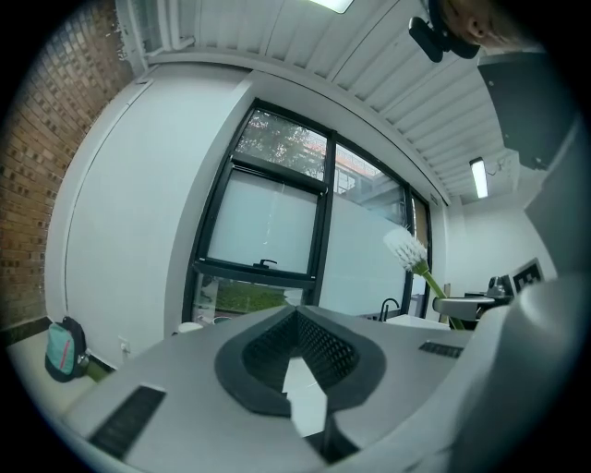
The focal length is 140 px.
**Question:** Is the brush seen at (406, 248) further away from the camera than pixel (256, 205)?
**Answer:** no

